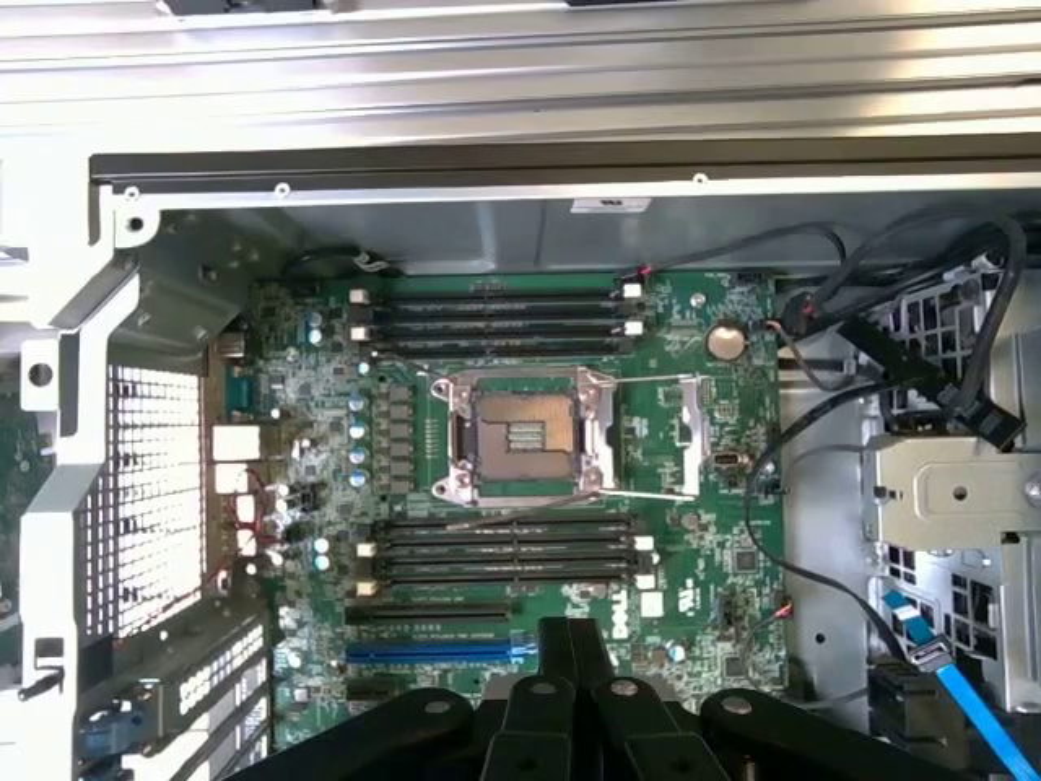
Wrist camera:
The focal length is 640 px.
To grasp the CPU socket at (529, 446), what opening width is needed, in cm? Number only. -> 8.7
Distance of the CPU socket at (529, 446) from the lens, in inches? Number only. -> 14.0
